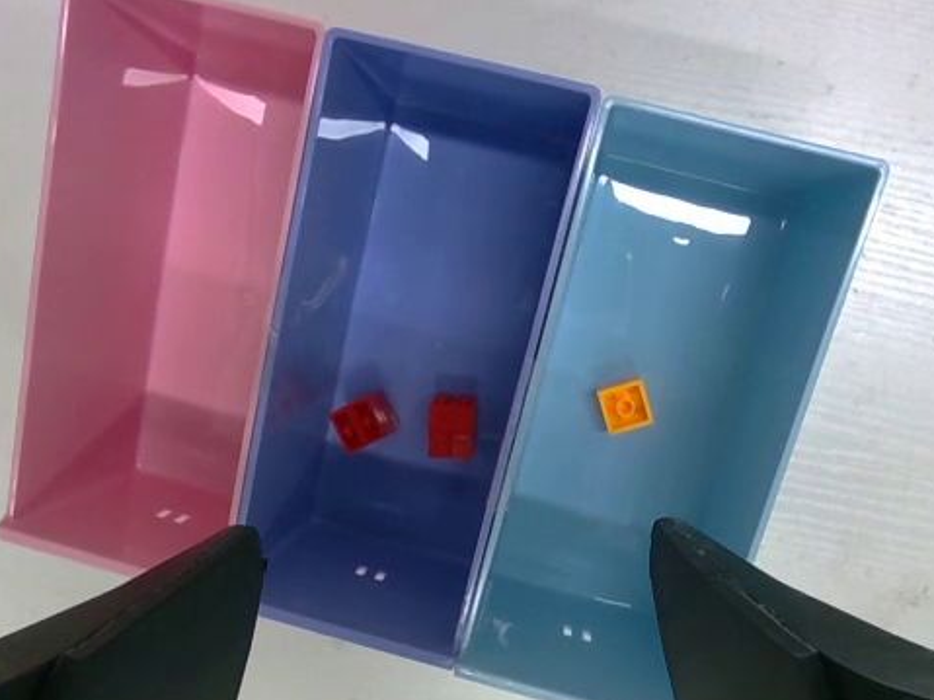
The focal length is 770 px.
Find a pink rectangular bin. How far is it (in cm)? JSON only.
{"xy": [180, 90], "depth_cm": 26.6}
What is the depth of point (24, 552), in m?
0.321
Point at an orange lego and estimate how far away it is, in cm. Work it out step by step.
Position in the image: (622, 402)
Endpoints: (620, 384), (631, 430)
Size in pixels = sqrt((631 - 620)^2 + (430 - 384)^2) = 47 px
Actual size ≈ 1.6 cm
Depth = focal length * actual size / size in pixels = 770 * 1.6 / 47 = 26.2 cm
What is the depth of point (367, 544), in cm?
29.2
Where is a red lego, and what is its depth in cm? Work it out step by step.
Position in the image: (453, 412)
Endpoints: (453, 396), (453, 457)
Size in pixels = 457 - 396 = 61 px
Actual size ≈ 2.1 cm
Depth = focal length * actual size / size in pixels = 770 * 2.1 / 61 = 26.5 cm
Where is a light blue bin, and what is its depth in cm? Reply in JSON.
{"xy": [718, 233], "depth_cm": 26.3}
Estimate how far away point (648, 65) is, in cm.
25.8
